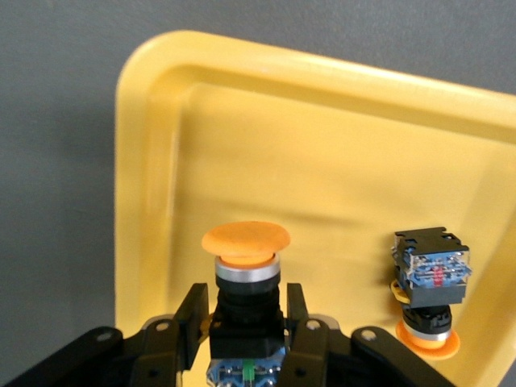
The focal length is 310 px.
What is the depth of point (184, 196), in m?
0.200
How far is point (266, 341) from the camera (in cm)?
12.6
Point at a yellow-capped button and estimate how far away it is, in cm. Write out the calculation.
Position in the image: (243, 243)
Opposite edges: (201, 244), (289, 244)
Apparent size = 289 − 201 = 88 px
Actual size ≈ 3.7 cm
Depth = focal length × actual size / apparent size = 310 × 3.7 / 88 = 13.0 cm
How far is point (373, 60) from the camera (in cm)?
17.1
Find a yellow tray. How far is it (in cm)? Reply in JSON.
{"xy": [343, 152], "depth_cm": 18.9}
